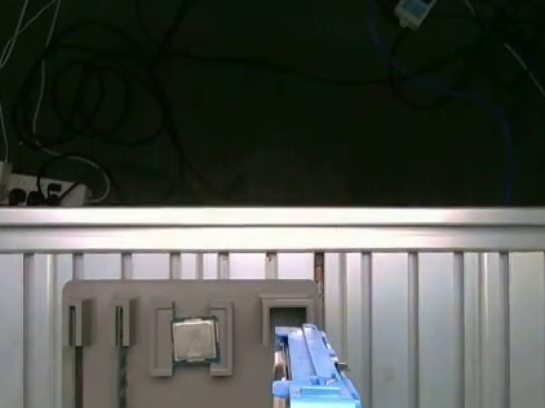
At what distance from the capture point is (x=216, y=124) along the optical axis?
1.282 meters

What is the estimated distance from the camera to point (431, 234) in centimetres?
43.0

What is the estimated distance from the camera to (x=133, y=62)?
1.298 meters

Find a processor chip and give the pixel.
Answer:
(195, 340)

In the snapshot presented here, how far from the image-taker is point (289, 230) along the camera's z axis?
0.428m

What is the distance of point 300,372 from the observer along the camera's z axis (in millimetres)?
155

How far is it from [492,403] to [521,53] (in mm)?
1147

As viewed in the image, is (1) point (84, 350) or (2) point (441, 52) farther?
(2) point (441, 52)

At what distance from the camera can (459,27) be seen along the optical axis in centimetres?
131.7

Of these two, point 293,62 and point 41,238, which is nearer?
point 41,238

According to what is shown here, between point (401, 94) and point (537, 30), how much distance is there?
1.301ft

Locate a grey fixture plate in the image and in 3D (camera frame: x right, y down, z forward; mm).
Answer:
[132, 380], at (-113, 142, 401)

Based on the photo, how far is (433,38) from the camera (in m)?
1.313

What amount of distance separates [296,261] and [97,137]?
98.6 centimetres

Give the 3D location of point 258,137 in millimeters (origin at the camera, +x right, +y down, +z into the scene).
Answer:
(-33, -161, 1280)

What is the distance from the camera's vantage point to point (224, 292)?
1.351 ft

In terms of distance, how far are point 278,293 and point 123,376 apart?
0.139 m

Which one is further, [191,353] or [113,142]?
[113,142]

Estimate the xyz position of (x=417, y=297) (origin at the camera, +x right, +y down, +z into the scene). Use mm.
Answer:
(123, 79, 425)
